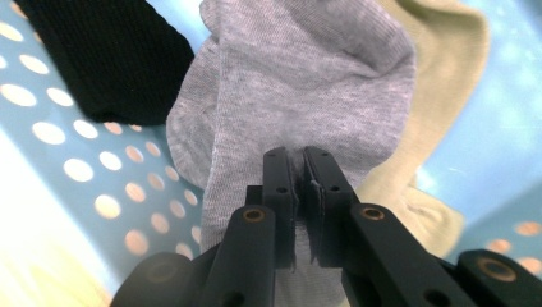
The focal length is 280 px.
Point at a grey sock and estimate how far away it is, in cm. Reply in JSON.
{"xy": [295, 70], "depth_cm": 10.5}
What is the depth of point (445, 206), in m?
0.14
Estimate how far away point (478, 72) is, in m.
0.13
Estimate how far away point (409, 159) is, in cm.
13.5
